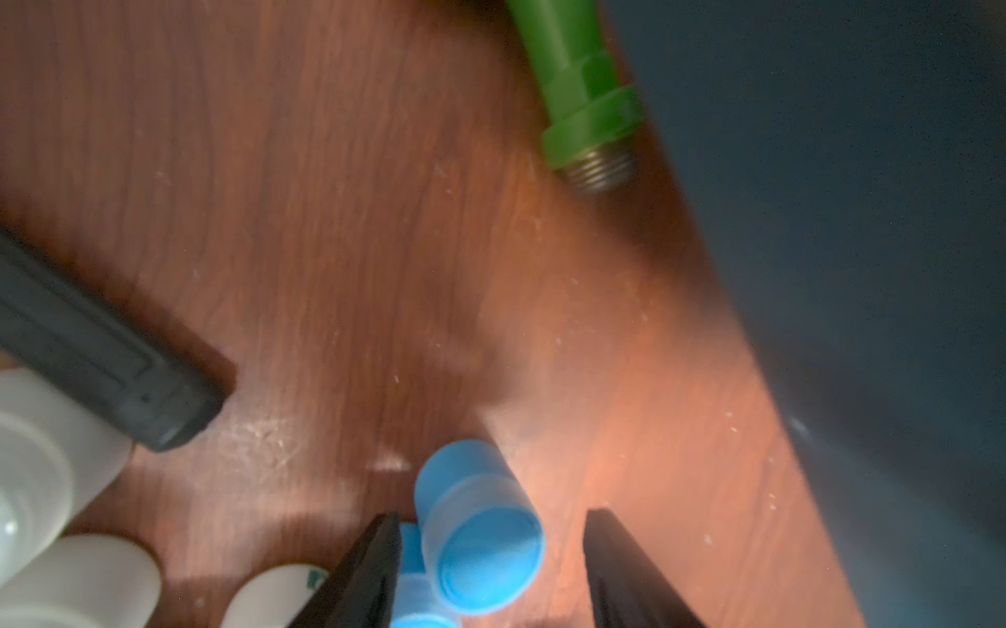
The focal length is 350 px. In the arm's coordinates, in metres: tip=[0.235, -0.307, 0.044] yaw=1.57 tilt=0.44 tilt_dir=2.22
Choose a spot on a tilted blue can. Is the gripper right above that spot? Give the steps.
Tilted blue can: at (478, 538)
Spot straight below the gripper: (495, 523)
Gap right in the picture ≈ -0.005 m
Gap up in the picture ≈ -0.003 m
Picture right, in the arm's axes = (cos(yaw), sin(yaw)) = (cos(1.57), sin(1.57)) = (0.001, 1.000)
Picture up, in the arm's axes = (-sin(yaw), cos(yaw)) = (-1.000, 0.001)
Move = gap right × picture right + gap up × picture up = -0.005 × (0.001, 1.000) + (-0.003) × (-1.000, 0.001) = (0.003, -0.005) m
Target = tip + move = (0.235, -0.307) + (0.003, -0.005) = (0.238, -0.312) m
Length of the move = √(0.003² + (-0.005)²) = 0.006 m
Lined up (within 0.02 m)? 0.006 < 0.02, so yes
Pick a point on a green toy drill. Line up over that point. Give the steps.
Green toy drill: at (582, 98)
Spot straight below the gripper: (495, 523)
Gap right in the picture ≈ 0.026 m
Gap up in the picture ≈ 0.102 m
Picture right, in the arm's axes = (cos(yaw), sin(yaw)) = (cos(1.57), sin(1.57)) = (0.001, 1.000)
Picture up, in the arm's axes = (-sin(yaw), cos(yaw)) = (-1.000, 0.001)
Move = gap right × picture right + gap up × picture up = 0.026 × (0.001, 1.000) + 0.102 × (-1.000, 0.001) = (-0.102, 0.026) m
Target = tip + move = (0.235, -0.307) + (-0.102, 0.026) = (0.133, -0.281) m
Length of the move = √((-0.102)² + 0.026²) = 0.105 m
Lined up before the move (within 0.02 m)? 0.105 ≥ 0.02, so no
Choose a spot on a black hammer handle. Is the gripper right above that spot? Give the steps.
Black hammer handle: at (98, 359)
Spot straight below the gripper: (495, 523)
Gap right in the picture ≈ -0.085 m
Gap up in the picture ≈ 0.046 m
Picture right, in the arm's axes = (cos(yaw), sin(yaw)) = (cos(1.57), sin(1.57)) = (0.001, 1.000)
Picture up, in the arm's axes = (-sin(yaw), cos(yaw)) = (-1.000, 0.001)
Move = gap right × picture right + gap up × picture up = -0.085 × (0.001, 1.000) + 0.046 × (-1.000, 0.001) = (-0.046, -0.085) m
Target = tip + move = (0.235, -0.307) + (-0.046, -0.085) = (0.189, -0.392) m
Length of the move = √((-0.046)² + (-0.085)²) = 0.097 m
Lined up (within 0.02 m)? 0.097 ≥ 0.02, so no
